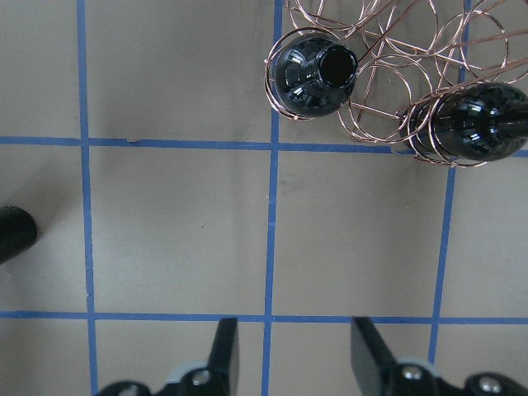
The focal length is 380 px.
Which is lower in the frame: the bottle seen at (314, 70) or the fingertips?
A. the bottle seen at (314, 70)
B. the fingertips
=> B.
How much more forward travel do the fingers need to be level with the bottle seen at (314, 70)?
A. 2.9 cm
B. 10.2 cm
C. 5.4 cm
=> B.
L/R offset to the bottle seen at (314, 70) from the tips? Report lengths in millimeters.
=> Right 19 mm.
